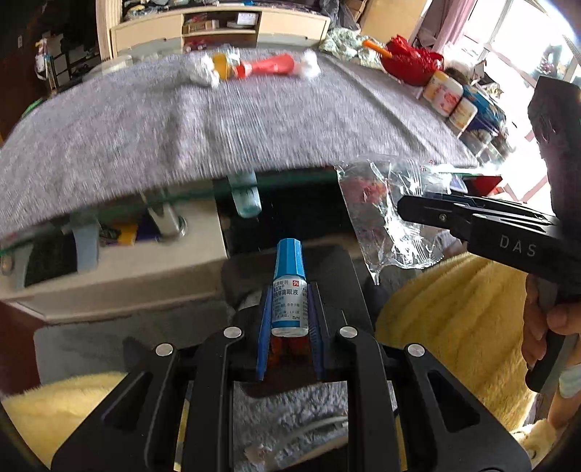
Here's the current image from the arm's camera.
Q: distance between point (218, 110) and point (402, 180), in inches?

approx. 7.8 inches

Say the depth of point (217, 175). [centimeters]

approx. 16.4 centimeters

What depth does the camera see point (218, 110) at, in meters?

approx. 0.210 meters

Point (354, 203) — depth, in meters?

approx. 0.150 meters

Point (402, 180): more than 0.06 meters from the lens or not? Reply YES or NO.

YES

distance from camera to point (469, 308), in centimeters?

approx. 22.3 centimeters

